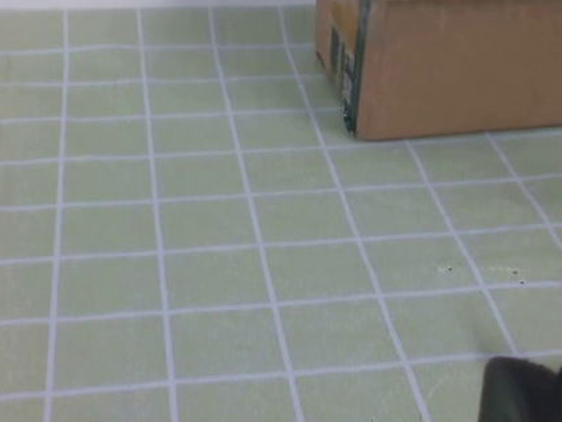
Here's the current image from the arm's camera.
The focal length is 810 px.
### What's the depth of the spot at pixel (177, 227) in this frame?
Roughly 15.9 in.

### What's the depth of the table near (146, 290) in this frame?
Roughly 14.5 in.

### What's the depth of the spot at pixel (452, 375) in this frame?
Roughly 13.3 in.

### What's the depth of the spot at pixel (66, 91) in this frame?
Roughly 19.6 in.

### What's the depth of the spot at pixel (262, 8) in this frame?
Roughly 23.3 in.

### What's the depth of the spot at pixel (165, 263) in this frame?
Roughly 15.0 in.

